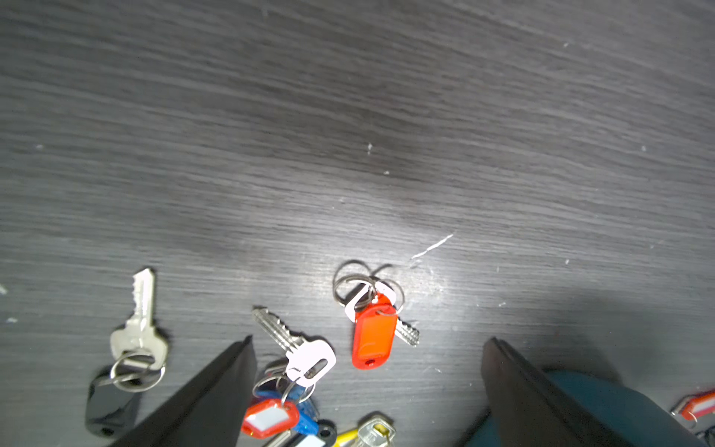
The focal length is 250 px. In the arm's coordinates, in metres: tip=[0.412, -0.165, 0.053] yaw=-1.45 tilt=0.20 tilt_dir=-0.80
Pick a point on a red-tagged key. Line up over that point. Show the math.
Red-tagged key: at (373, 336)
Going straight down, the gripper lands at: (351, 299)
Offset right in the picture ≈ 0.011 m
Offset up in the picture ≈ -0.020 m
Picture right, in the arm's axes = (cos(yaw), sin(yaw)) = (cos(-1.45), sin(-1.45)) = (0.121, -0.993)
Picture up, in the arm's axes = (-sin(yaw), cos(yaw)) = (0.993, 0.121)
Move = offset right * picture right + offset up * picture up = 0.011 * (0.121, -0.993) + (-0.020) * (0.993, 0.121) = (-0.019, -0.013) m
Goal = tip + move = (0.412, -0.165) + (-0.019, -0.013) = (0.393, -0.178) m
Length of the move = sqrt((-0.019)^2 + (-0.013)^2) = 0.023 m
Lined up already (within 0.02 m)? 0.023 >= 0.02, so no
